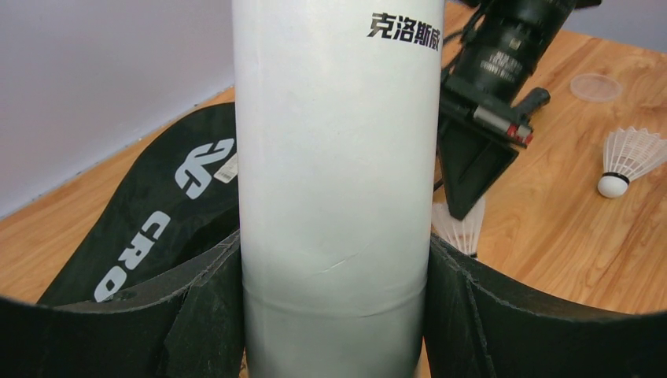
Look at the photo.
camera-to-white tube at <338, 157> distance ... 83 mm
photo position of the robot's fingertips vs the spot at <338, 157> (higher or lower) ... lower
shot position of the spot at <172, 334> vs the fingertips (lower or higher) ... lower
